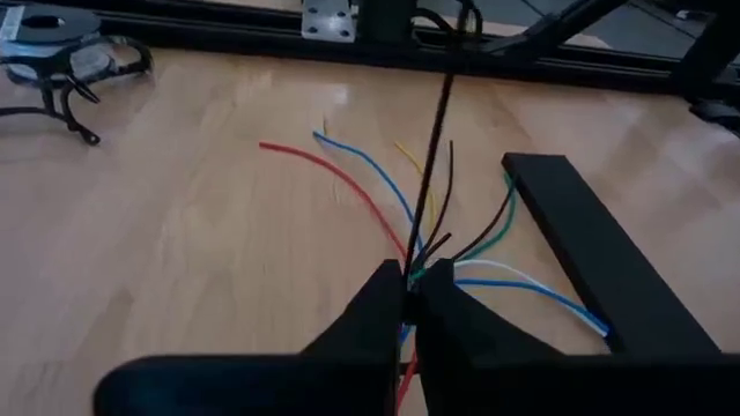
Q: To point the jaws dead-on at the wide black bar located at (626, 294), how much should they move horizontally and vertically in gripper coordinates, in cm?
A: Right 12.6 centimeters and down 5.4 centimeters.
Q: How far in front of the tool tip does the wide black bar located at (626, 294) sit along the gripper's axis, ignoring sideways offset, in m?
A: 0.076 meters.
